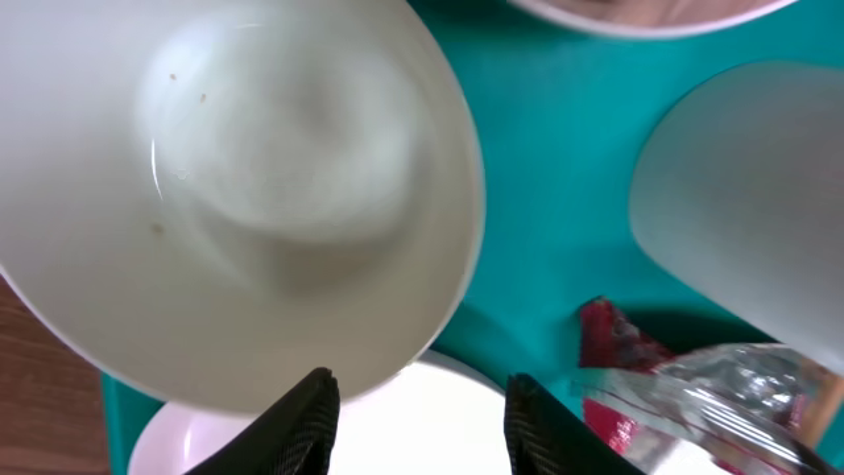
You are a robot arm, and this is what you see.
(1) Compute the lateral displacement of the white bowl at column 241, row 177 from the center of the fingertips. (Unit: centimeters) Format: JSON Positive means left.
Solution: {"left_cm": 5.7}
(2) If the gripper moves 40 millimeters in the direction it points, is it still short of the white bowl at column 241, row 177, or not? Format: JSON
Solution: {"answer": true}
